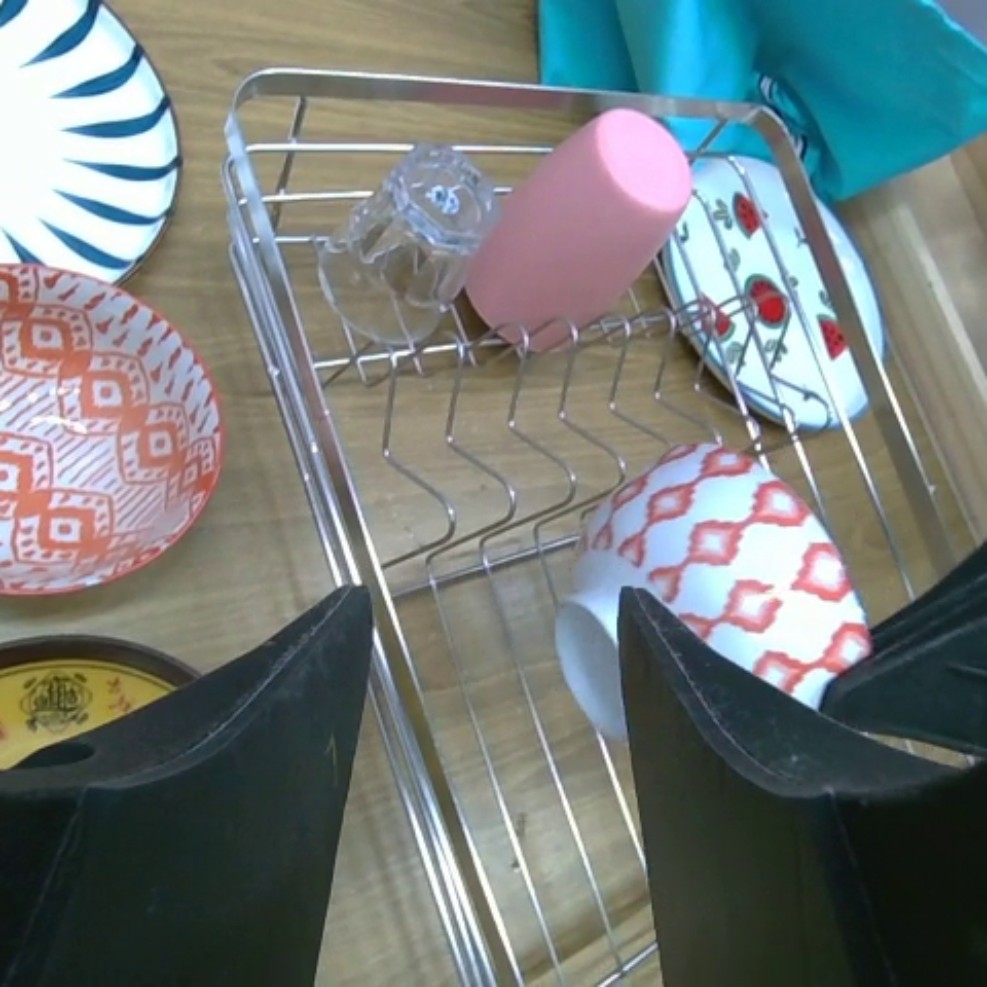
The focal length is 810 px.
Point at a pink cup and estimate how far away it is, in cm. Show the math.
Position in the image: (578, 231)
Endpoints: (499, 328), (661, 128)
Apparent size = √((661 - 499)² + (328 - 128)²) = 257 px
True size ≈ 12.4 cm
Distance from the camera = focal length × true size / apparent size = 810 × 12.4 / 257 = 39.1 cm
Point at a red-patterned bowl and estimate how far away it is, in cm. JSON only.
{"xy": [44, 416], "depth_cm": 31.3}
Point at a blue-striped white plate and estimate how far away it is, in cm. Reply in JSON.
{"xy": [17, 114], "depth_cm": 34.3}
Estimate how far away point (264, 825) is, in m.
0.09
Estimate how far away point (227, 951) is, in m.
0.08
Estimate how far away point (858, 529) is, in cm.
56.2
